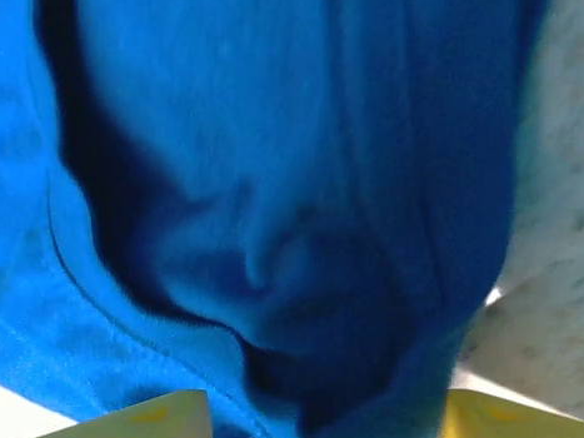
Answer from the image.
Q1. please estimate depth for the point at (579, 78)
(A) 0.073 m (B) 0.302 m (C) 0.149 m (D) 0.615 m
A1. A

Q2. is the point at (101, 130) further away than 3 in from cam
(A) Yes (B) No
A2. A

